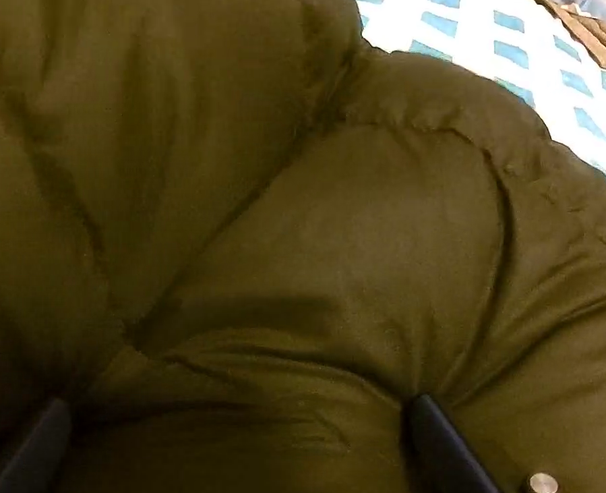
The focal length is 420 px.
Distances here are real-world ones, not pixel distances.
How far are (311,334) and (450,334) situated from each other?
5.2cm

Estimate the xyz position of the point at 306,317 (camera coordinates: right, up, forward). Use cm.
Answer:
(0.1, -2.2, 13.1)

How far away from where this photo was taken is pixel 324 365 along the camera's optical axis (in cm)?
12.9

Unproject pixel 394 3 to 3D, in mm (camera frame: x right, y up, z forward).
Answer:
(146, 358, 531)

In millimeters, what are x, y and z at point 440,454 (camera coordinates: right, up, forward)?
(40, -56, 101)

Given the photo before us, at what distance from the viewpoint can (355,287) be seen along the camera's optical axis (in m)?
0.135

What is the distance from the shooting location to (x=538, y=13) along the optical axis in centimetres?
58.8

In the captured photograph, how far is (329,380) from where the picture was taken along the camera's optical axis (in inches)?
5.00

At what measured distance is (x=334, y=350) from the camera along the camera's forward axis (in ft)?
0.427

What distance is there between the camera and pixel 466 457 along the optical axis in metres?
0.091

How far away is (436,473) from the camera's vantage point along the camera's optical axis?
0.101 m

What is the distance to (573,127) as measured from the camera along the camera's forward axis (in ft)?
1.345

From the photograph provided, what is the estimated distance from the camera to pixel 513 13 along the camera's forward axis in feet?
1.871
